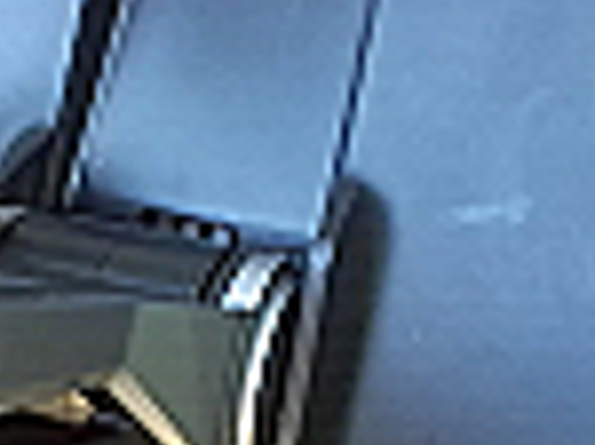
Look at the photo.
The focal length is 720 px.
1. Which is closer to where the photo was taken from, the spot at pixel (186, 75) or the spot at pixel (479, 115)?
the spot at pixel (479, 115)
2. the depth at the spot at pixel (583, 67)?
38.7 cm
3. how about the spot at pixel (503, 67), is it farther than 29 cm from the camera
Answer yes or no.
yes
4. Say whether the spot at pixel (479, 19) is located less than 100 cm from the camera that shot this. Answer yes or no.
yes
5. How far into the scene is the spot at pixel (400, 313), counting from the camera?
39.2 cm
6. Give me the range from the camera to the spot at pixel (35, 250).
37.0 cm
